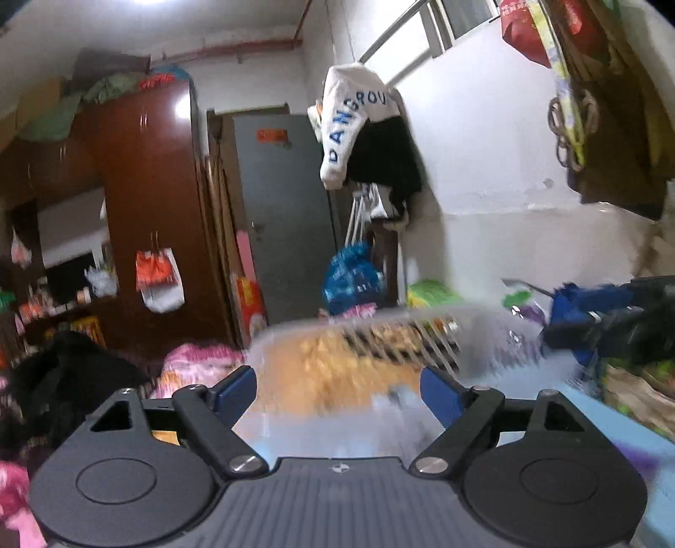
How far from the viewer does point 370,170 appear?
1.212 m

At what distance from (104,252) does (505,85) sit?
2990 mm

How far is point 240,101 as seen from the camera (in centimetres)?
237.8

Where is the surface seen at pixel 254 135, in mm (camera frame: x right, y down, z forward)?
(-691, -1369, 2304)

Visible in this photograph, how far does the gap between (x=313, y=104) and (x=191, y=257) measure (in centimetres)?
168.2

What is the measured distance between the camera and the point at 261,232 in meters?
2.501

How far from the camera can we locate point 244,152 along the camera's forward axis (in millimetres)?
2308

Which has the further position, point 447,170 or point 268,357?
point 447,170

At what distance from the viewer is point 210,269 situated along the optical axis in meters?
2.159

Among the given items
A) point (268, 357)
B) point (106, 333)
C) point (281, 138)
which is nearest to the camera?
point (268, 357)

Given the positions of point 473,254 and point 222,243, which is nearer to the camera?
point 473,254

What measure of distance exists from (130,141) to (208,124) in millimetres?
807

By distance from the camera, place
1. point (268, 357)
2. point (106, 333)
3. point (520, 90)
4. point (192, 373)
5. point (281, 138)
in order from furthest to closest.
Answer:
point (281, 138) > point (106, 333) > point (192, 373) > point (520, 90) > point (268, 357)

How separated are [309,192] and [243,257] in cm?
78.6

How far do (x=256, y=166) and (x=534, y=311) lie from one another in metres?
2.298

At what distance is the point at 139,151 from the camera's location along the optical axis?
1.783m

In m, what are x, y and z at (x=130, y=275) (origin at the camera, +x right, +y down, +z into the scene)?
(-1.529, -0.186, 1.963)

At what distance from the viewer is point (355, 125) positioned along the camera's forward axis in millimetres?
1089

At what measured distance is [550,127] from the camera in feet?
1.745

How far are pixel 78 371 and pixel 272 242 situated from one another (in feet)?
6.259

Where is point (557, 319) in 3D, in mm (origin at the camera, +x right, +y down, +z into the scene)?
(560, 50, 659)

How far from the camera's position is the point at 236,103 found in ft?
7.783

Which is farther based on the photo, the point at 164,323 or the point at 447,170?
the point at 164,323
